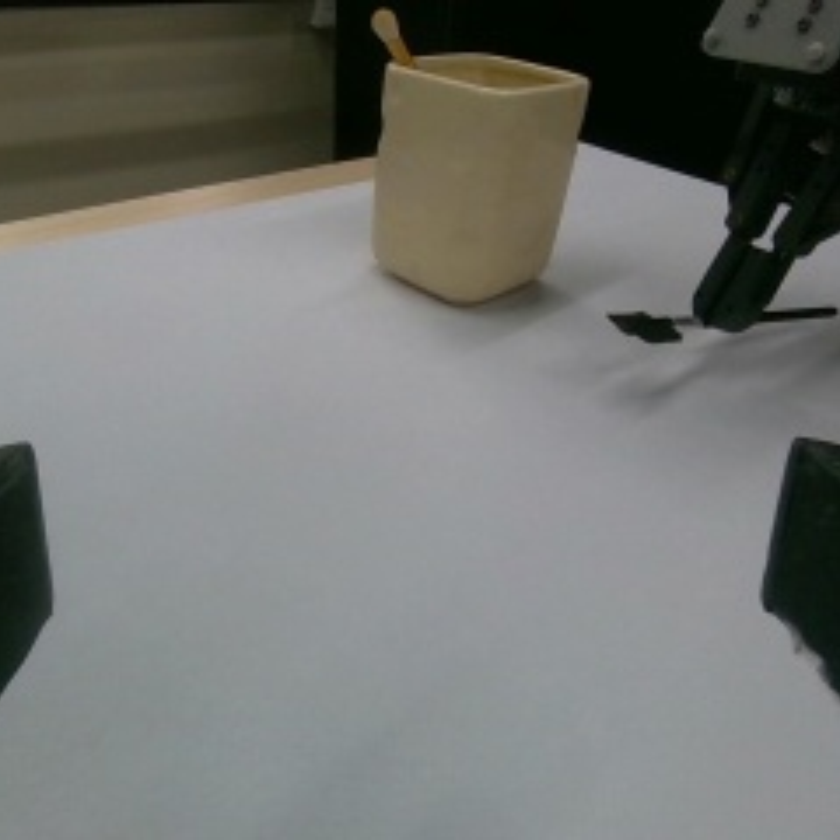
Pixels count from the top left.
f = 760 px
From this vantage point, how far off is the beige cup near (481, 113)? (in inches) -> 13.6
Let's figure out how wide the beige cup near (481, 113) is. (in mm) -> 99
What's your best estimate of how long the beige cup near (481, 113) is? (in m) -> 0.139
